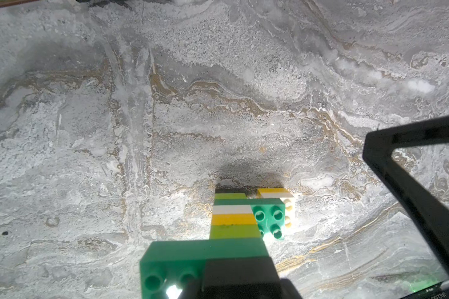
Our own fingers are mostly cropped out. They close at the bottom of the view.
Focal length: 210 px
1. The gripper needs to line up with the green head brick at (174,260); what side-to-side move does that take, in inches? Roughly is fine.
1 inch to the left
